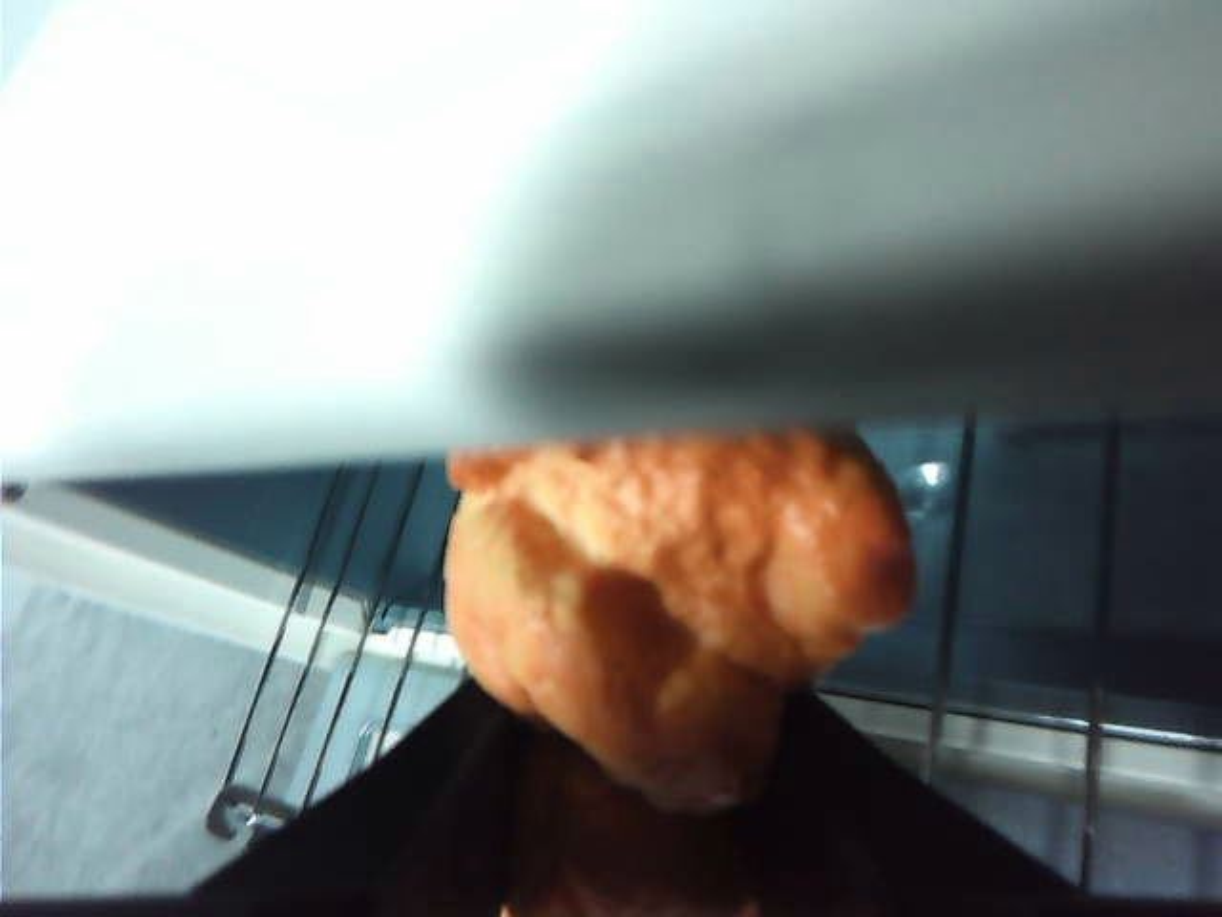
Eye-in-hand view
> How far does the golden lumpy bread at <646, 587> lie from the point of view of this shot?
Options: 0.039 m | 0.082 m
0.082 m
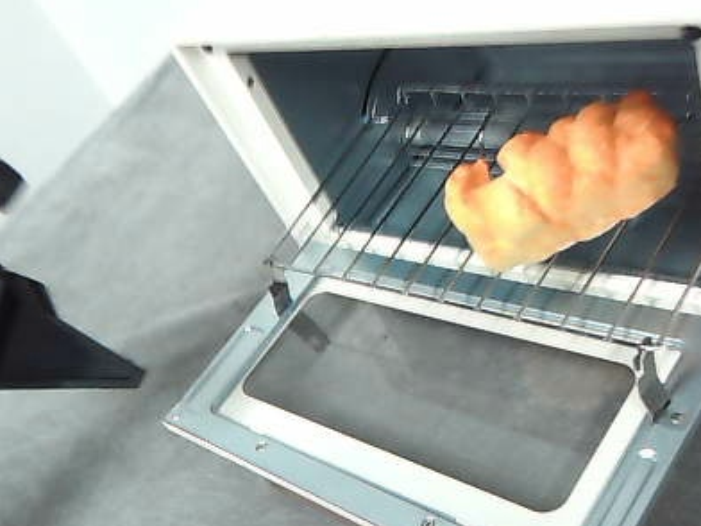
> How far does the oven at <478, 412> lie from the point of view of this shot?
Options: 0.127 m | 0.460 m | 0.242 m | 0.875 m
0.460 m
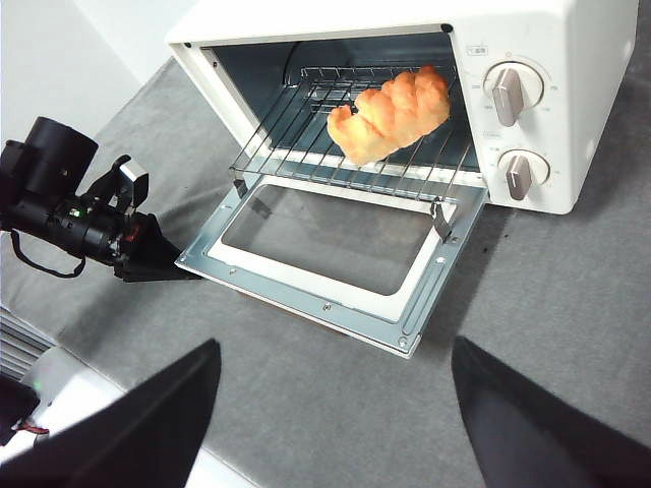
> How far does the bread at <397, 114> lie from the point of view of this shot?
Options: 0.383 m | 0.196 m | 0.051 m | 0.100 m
0.383 m
